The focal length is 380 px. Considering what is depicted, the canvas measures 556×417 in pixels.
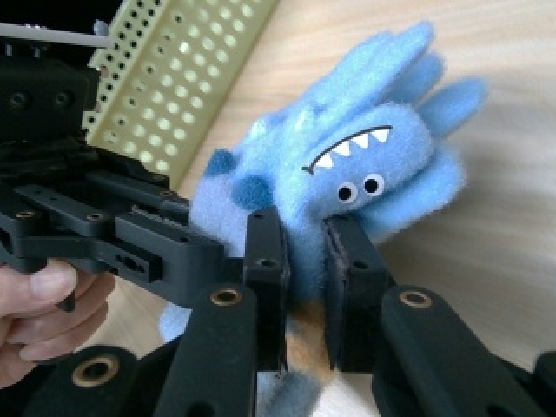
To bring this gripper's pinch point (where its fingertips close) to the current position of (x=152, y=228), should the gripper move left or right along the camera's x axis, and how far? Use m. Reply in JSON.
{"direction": "left", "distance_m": 0.044}

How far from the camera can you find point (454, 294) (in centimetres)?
13.3

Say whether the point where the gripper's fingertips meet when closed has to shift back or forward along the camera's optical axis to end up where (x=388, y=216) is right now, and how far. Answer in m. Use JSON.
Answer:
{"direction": "back", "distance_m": 0.021}

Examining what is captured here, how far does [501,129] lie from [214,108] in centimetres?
23.2

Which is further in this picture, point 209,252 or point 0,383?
point 0,383

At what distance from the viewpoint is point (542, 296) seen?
0.115 metres

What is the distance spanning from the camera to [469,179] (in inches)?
5.76

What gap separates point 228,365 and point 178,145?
0.935 ft

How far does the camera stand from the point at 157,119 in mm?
294

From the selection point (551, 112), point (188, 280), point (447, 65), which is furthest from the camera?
point (447, 65)

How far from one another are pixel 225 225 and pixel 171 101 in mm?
221

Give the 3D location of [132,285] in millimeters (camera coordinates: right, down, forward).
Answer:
(-123, 66, 314)

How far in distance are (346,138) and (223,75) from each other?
0.258 metres

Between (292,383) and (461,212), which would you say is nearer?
(292,383)

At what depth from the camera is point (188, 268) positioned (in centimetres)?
10.5

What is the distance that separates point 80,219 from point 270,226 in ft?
0.247

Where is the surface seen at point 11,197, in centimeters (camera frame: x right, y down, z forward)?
(-9.8, -0.4, 13.3)

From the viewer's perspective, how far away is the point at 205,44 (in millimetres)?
306

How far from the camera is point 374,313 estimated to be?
0.068 meters

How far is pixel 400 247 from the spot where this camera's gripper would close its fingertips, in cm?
6.2

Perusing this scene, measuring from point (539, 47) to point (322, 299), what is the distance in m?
0.138

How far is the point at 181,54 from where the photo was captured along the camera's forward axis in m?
0.293

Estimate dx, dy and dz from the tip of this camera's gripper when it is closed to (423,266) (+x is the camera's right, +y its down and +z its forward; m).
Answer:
(0.051, 0.016, 0.033)

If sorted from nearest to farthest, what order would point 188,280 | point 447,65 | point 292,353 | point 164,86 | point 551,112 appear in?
point 292,353 → point 188,280 → point 551,112 → point 447,65 → point 164,86

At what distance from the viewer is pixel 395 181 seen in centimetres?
8.8

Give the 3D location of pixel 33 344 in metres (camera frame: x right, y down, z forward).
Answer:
(-0.119, 0.066, 0.177)

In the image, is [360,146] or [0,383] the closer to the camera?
[360,146]
